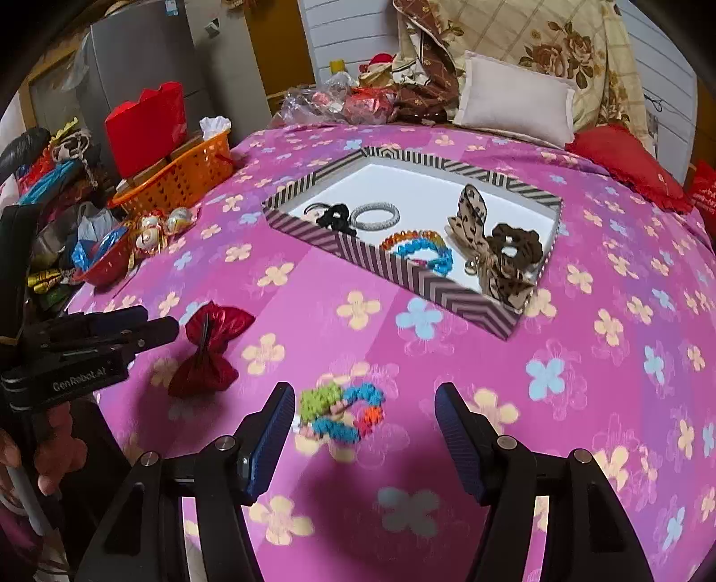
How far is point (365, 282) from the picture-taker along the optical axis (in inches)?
10.21

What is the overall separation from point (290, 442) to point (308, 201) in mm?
328

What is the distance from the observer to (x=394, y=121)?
77.2cm

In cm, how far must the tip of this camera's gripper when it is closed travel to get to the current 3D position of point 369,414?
5.5

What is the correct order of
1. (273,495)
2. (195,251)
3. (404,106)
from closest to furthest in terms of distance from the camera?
(273,495), (195,251), (404,106)

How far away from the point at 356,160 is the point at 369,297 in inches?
11.53

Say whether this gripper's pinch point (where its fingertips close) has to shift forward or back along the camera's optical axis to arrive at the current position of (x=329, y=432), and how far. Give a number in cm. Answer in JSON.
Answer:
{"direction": "forward", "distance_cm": 4.5}

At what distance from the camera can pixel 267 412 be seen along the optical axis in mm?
91

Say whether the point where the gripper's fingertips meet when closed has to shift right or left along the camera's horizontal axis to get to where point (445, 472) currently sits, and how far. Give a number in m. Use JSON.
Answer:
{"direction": "right", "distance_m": 0.052}

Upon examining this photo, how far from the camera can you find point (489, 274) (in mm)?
219

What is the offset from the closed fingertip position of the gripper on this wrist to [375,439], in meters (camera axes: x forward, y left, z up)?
(0.041, -0.009, -0.044)

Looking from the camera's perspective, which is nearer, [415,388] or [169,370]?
[415,388]

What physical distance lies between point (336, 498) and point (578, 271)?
1.028ft

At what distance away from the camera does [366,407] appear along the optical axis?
0.607 ft

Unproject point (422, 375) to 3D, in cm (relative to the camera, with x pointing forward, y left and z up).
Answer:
(19.4, -4.5, -4.1)

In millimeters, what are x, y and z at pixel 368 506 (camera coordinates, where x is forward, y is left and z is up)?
(143, -5, -116)

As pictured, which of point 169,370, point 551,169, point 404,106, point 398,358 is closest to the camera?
point 398,358

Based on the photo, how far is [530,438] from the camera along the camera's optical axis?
14.9cm

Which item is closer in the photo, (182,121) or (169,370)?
(169,370)

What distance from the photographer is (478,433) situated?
0.078 meters

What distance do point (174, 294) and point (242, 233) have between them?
131 mm

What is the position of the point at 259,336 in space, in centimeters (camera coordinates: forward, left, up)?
(23.8, 9.1, -1.7)

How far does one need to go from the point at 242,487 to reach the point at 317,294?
21.0 cm

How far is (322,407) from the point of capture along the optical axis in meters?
0.174

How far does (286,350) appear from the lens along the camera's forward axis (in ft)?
0.736

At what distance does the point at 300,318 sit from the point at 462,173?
30.2 cm

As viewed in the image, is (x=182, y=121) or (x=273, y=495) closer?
(x=273, y=495)
